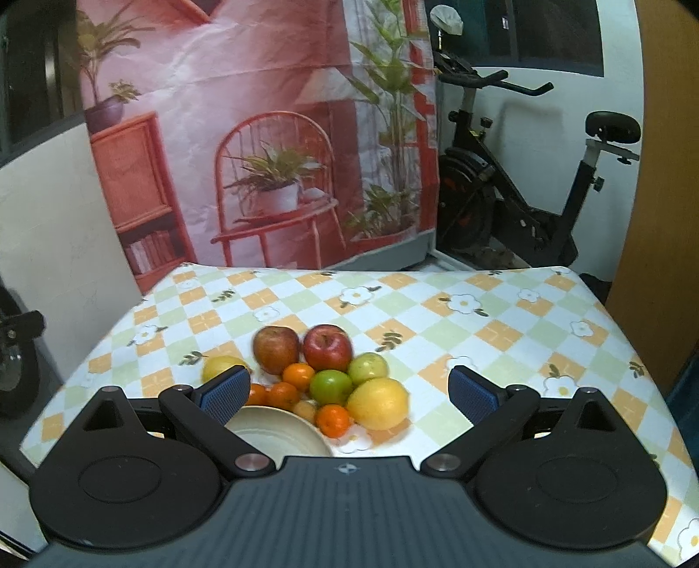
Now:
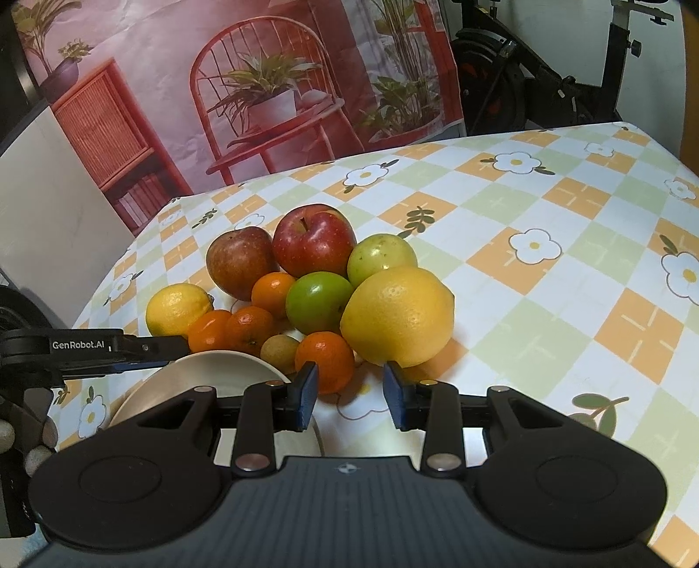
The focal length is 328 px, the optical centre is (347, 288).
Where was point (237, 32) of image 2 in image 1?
[264, 121]
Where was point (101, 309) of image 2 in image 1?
[124, 348]
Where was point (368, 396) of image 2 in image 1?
[356, 441]
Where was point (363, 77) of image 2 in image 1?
[357, 182]
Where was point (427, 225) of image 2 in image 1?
[396, 345]
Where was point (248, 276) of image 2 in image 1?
[284, 361]
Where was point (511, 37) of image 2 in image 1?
[492, 162]
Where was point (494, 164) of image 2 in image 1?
[447, 303]
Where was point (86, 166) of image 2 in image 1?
[108, 205]
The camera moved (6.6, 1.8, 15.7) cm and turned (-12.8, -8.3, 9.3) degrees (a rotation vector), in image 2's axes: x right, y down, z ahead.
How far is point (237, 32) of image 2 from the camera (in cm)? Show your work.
Same point in image 1: (264, 121)
Lens distortion: too large to triangulate
Depth ≈ 62.9 cm
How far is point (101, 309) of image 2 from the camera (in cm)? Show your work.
Same point in image 1: (124, 348)
Lens distortion: too large to triangulate
Depth ≈ 39.5 cm
